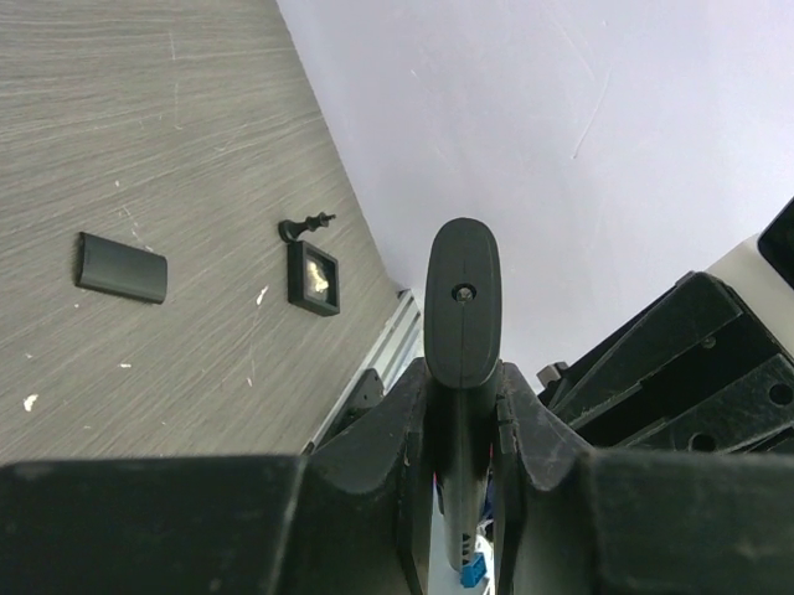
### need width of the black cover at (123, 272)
3.7 cm

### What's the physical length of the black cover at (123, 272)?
6.2 cm

